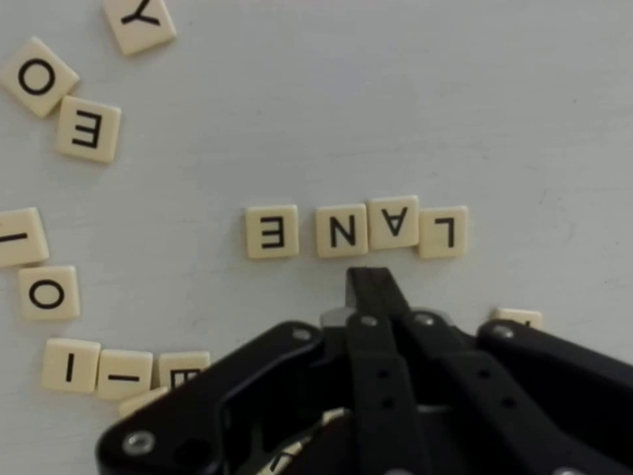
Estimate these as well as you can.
Depth of the spot at (x=589, y=225) from the viewer, in cm? Round it.
20
The tile seen at (x=393, y=221) is how far from the camera, in cm? Round it.
18
The spot at (x=367, y=364) further away than the spot at (x=554, y=119)? Write 1 for yes and 0 for no.
0
Does the spot at (x=101, y=58) sit beyond the 8 centimetres mark from the camera? Write 1 for yes and 0 for no.
1
How far does the spot at (x=109, y=113) sit from the tile seen at (x=393, y=221), in cm? Round it.
11
In this photo, does the spot at (x=302, y=59) lie less than 7 centimetres from the point the shot was taken from? Write 1 for yes and 0 for no.
0
